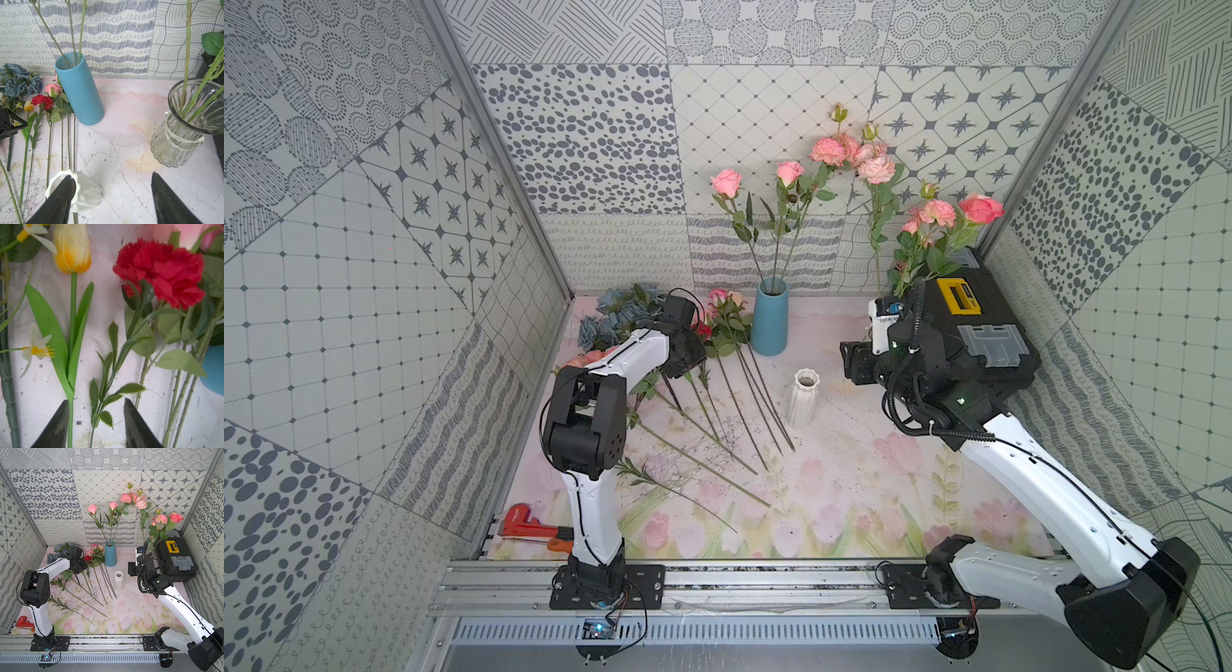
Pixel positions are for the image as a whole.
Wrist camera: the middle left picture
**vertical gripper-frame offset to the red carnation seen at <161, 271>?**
Up 8.5 centimeters

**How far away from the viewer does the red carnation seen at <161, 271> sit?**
8.6 centimeters

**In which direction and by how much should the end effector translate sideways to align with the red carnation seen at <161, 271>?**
Right 4.4 centimeters

